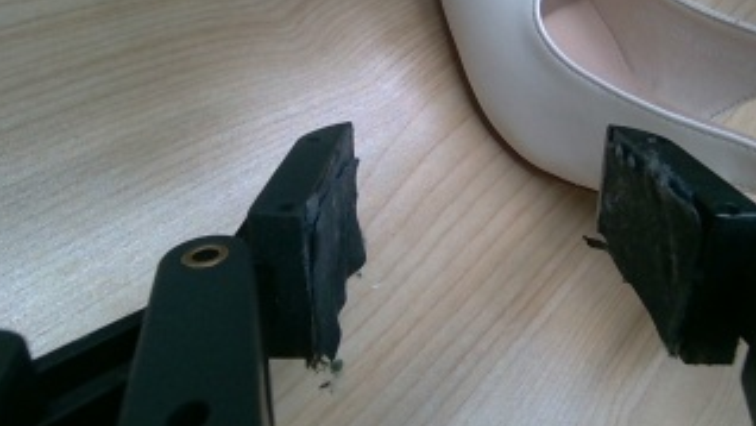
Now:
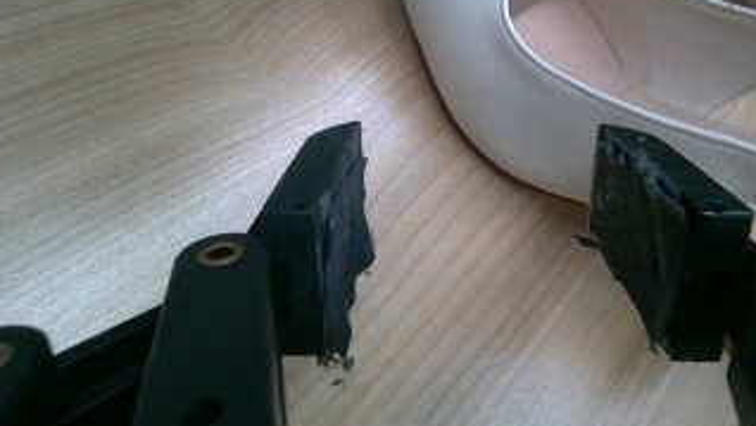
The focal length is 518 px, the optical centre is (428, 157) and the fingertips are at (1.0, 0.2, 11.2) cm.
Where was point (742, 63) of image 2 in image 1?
[743, 74]
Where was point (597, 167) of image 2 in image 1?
[607, 169]
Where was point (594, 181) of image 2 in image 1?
[603, 182]
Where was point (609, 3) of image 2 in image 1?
[625, 13]
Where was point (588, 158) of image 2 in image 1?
[599, 156]
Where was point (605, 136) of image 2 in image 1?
[614, 138]
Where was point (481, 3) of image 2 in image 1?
[515, 5]
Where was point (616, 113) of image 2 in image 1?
[634, 109]
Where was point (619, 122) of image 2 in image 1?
[629, 122]
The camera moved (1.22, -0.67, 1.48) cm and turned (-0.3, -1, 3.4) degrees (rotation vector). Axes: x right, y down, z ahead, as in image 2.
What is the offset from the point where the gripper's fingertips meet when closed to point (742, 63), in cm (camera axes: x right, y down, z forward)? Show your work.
Same point in image 1: (743, 74)
Lens distortion: small
Without the rotation = (743, 74) rotated by (0.3, 1, -3.4) degrees = (750, 51)
Disparity in y = 51 - 63 = -12 px
Pixels from centre = 51 - 157 = -106 px
Depth = (focal length * move down - pixels from centre * move ahead) / disparity = (518 * (-0.67) - (-106) * 1.48) / (-12) = (-347.06 - (-156.88)) / (-12) = -190.18 / (-12) = 15.8 cm
Right of the camera = (x - centre x) * depth / focal length = (742 - 428) * 15.8 / 518 = 9.6 cm
Down from the camera = (y - centre y) * depth / focal length = (63 - 157) * 15.8 / 518 = -2.9 cm
From the fingertips = (right, down, depth) - fingertips = (9.6, -2.9, 15.8) - (1.0, 0.2, 11.2) = (8.6, -3.1, 4.6) cm
Between the fingers? no
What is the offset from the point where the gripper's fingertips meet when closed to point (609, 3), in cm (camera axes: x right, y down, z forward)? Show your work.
Same point in image 1: (625, 13)
Lens distortion: small
Without the rotation = (625, 13) rotated by (0.3, 1, -3.4) degrees = (627, -3)
Disparity in x = 627 - 609 = 18 px
Pixels from centre = 627 - 428 = 199 px
Depth = (focal length * move right - pixels from centre * move ahead) / disparity = (518 * 1.22 - 199 * 1.48) / 18 = (631.96 - 294.52) / 18 = 337.44 / 18 = 18.7 cm
Right of the camera = (x - centre x) * depth / focal length = (609 - 428) * 18.7 / 518 = 6.5 cm
Down from the camera = (y - centre y) * depth / focal length = (3 - 157) * 18.7 / 518 = -5.6 cm
From the fingertips = (right, down, depth) - fingertips = (6.5, -5.6, 18.7) - (1.0, 0.2, 11.2) = (5.5, -5.8, 7.5) cm
Between the fingers? no
